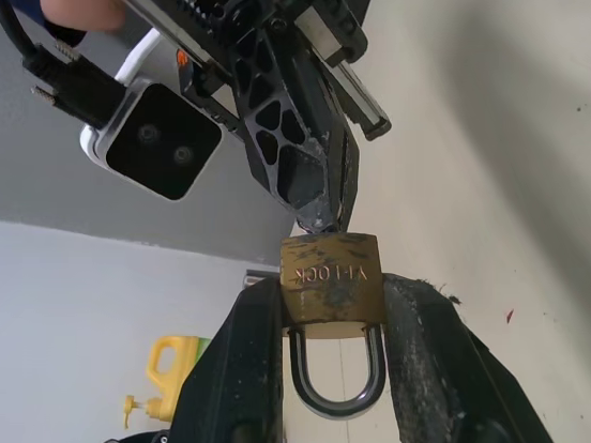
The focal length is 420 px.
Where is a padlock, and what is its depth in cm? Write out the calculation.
Location: (331, 271)
Edges: (328, 233), (341, 419)
Span in the image = sqrt((341 - 328)**2 + (419 - 233)**2) = 186 px
Actual span ~ 4.3 cm
Distance from the camera = focal length * actual span / span in the image = 420 * 4.3 / 186 = 9.7 cm
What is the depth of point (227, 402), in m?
0.061
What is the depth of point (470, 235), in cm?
22.8
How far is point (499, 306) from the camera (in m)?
0.197
